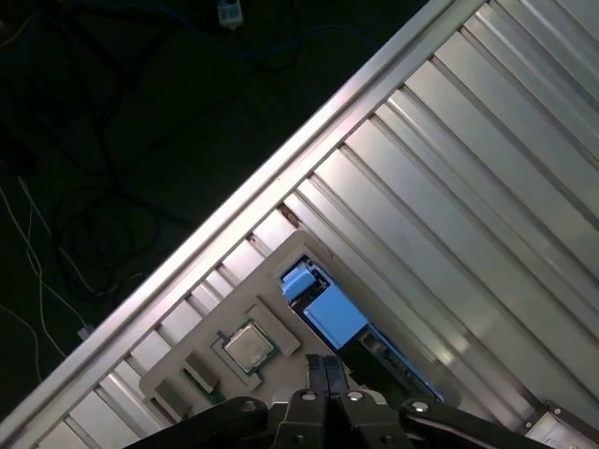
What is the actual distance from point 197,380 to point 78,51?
1.250 meters

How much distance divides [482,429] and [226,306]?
259 millimetres

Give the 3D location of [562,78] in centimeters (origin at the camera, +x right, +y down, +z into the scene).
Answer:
(24.6, -14.2, 34.2)

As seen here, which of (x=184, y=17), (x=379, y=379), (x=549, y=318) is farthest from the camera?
(x=184, y=17)

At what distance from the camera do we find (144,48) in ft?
3.746

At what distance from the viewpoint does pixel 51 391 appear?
333mm

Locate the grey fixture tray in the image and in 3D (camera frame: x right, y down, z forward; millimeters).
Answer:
(252, 291), at (-42, 55, 328)

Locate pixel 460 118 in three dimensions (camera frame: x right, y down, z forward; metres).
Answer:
(0.149, -0.103, 0.341)

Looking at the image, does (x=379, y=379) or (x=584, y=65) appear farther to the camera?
(x=584, y=65)

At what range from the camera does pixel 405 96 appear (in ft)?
1.128

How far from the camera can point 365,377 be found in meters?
0.184

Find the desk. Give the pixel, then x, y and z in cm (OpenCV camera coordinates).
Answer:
[448, 187], at (13.7, -3.9, 34.0)

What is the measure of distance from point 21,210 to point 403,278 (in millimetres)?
1276

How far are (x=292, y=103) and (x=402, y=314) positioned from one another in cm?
95.7

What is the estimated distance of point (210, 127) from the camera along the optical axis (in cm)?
115.3

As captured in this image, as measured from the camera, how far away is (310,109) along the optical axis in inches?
45.77

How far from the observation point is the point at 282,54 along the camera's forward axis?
1.161 m

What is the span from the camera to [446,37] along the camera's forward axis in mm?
343

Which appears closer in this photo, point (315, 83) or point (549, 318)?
point (549, 318)
